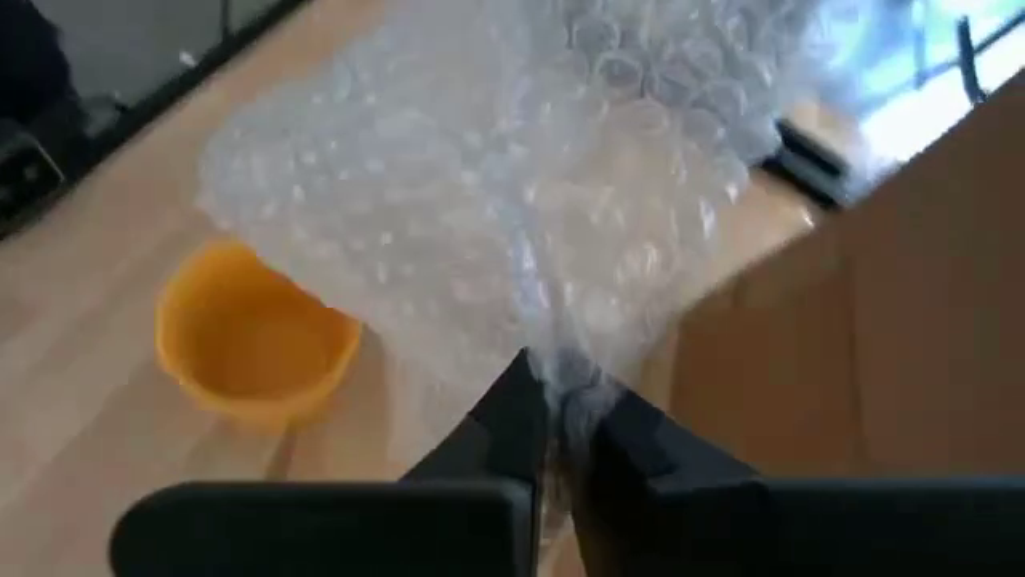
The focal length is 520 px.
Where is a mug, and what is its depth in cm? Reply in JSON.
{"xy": [257, 335], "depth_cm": 31.3}
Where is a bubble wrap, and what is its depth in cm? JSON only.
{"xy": [554, 367], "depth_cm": 9.4}
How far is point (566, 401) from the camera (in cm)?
8.5
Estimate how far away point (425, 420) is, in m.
0.338
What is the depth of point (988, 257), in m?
0.215
